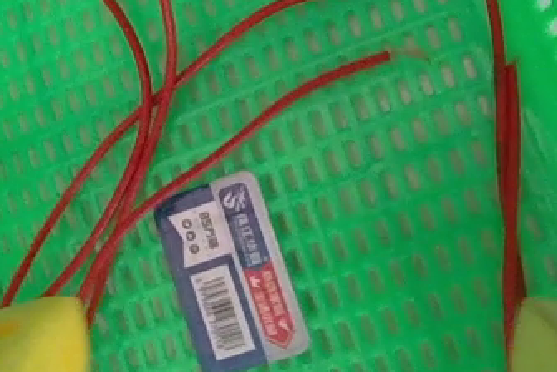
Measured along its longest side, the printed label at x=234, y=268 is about 55 millimetres.
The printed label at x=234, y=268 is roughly 33 millimetres across.
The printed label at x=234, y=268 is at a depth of 192 millimetres.
